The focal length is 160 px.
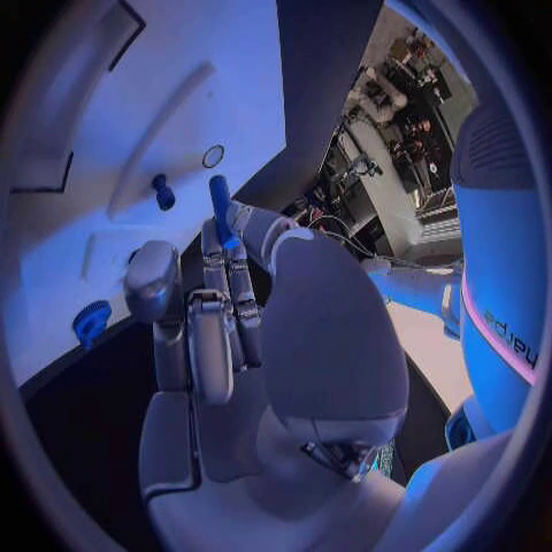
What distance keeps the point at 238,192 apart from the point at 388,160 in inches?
114.45

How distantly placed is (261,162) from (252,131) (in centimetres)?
6.7

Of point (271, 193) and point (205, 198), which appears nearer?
point (205, 198)

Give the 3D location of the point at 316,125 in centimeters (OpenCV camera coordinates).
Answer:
(7.4, -19.6, 20.1)

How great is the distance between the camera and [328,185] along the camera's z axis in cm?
49.1

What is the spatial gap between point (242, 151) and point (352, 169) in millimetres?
1348

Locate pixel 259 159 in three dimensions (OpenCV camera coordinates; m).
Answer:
(-0.016, -0.124, 0.183)

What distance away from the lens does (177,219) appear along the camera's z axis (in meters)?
0.152

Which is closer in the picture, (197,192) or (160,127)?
(160,127)

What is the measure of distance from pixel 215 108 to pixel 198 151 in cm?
3.1

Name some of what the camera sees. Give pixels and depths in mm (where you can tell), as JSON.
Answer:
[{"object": "gear", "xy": [92, 322]}, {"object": "board", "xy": [173, 82]}, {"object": "standing blue peg", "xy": [163, 190], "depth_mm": 89}, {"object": "small blue peg", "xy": [220, 201]}]

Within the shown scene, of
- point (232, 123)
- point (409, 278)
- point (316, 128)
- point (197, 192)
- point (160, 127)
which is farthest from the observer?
point (409, 278)

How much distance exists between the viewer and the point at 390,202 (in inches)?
83.16

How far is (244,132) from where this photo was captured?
123 millimetres

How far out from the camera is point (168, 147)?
3.01 inches

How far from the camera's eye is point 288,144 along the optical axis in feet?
0.653

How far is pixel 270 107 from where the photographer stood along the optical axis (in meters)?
0.115

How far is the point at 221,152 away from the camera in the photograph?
4.81 inches
